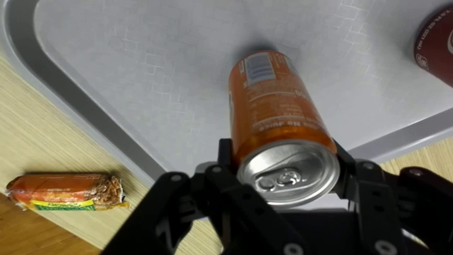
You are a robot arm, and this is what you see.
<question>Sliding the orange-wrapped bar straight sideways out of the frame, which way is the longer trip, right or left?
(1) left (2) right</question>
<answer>2</answer>
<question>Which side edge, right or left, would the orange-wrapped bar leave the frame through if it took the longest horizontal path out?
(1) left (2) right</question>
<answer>2</answer>
